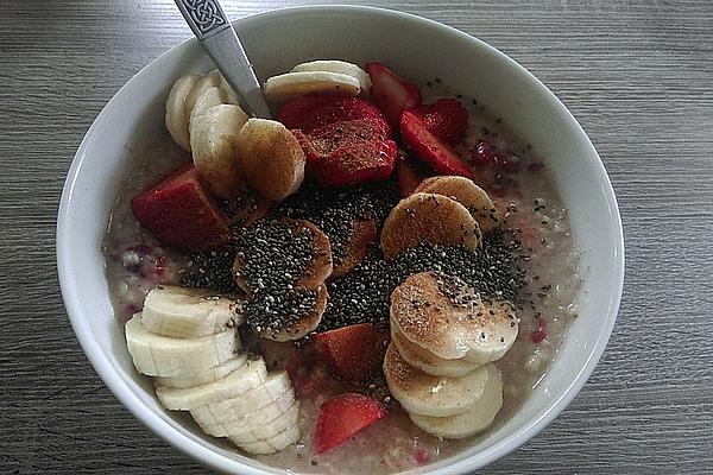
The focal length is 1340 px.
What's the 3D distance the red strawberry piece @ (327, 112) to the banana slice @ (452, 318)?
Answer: 77 millimetres
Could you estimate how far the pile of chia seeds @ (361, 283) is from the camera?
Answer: 369 millimetres
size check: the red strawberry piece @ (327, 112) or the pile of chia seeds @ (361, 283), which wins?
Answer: the pile of chia seeds
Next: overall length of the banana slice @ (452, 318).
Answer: 34 millimetres
